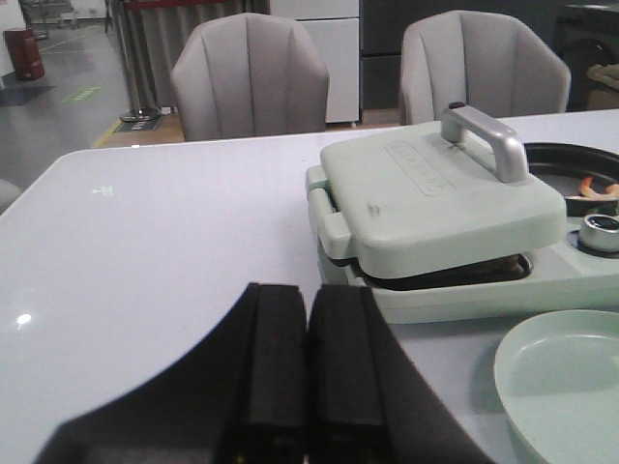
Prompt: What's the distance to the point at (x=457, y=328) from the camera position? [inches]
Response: Approximately 16.2 inches.

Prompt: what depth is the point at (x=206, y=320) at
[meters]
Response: Approximately 0.436 meters.

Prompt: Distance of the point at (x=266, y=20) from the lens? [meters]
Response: Approximately 1.557 meters.

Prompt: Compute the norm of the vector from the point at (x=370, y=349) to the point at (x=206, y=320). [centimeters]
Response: Approximately 37.0 centimeters.

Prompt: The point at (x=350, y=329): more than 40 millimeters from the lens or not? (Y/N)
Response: Y.

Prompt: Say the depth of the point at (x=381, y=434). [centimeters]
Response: Approximately 7.0 centimeters.

